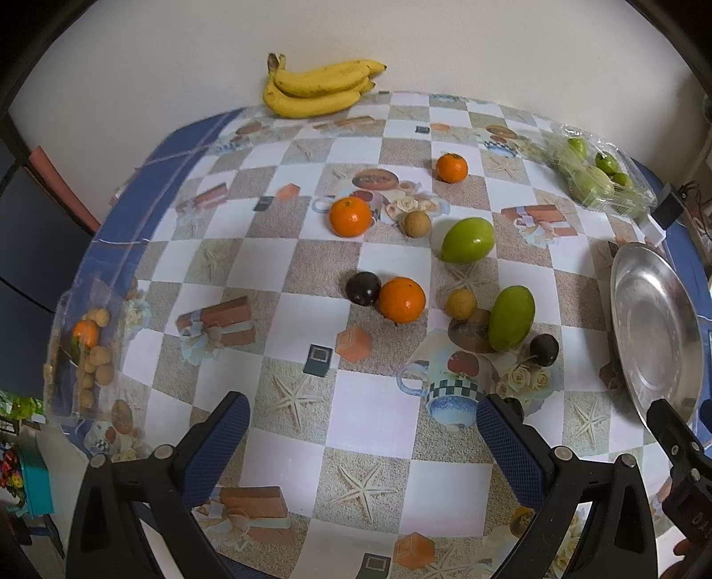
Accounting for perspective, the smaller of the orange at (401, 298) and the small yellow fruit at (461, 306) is the small yellow fruit.
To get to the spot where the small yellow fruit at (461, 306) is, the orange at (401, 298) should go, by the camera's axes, 0.048 m to the right, 0.006 m down and 0.003 m forward.
